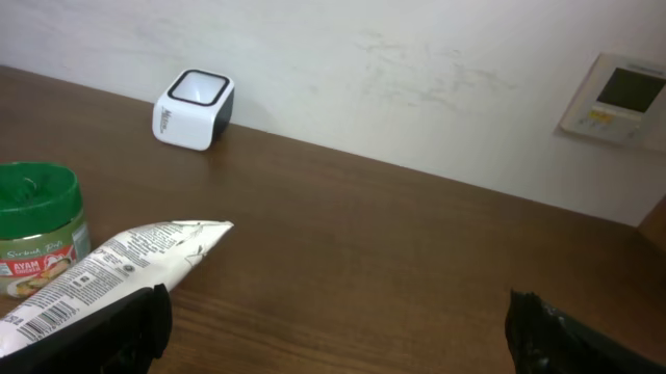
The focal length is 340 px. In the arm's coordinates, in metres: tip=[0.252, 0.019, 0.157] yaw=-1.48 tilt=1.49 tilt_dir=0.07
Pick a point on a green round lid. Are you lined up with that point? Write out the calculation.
Green round lid: at (40, 193)
Spot straight below the gripper: below the image
Error right in the image: about -0.191 m
Error up in the image: about 0.136 m
Image right, in the arm's axes = (cos(yaw), sin(yaw)) = (cos(-1.48), sin(-1.48)) = (0.091, -0.996)
Image up, in the arm's axes = (-sin(yaw), cos(yaw)) = (0.996, 0.091)
Move = error right * image right + error up * image up = -0.191 * (0.091, -0.996) + 0.136 * (0.996, 0.091) = (0.118, 0.203) m
Goal = tip + move = (0.252, 0.019) + (0.118, 0.203) = (0.370, 0.222) m
Distance to move = sqrt(0.118^2 + 0.203^2) = 0.235 m
Lined up (within 0.02 m)? 0.235 >= 0.02, so no
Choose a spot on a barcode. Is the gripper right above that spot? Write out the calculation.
Barcode: at (43, 325)
Spot straight below the gripper: below the image
Error right in the image: about -0.144 m
Error up in the image: about 0.063 m
Image right, in the arm's axes = (cos(yaw), sin(yaw)) = (cos(-1.48), sin(-1.48)) = (0.091, -0.996)
Image up, in the arm's axes = (-sin(yaw), cos(yaw)) = (0.996, 0.091)
Move = error right * image right + error up * image up = -0.144 * (0.091, -0.996) + 0.063 * (0.996, 0.091) = (0.050, 0.149) m
Goal = tip + move = (0.252, 0.019) + (0.050, 0.149) = (0.302, 0.168) m
Distance to move = sqrt(0.050^2 + 0.149^2) = 0.157 m
Lined up (within 0.02 m)? 0.157 >= 0.02, so no
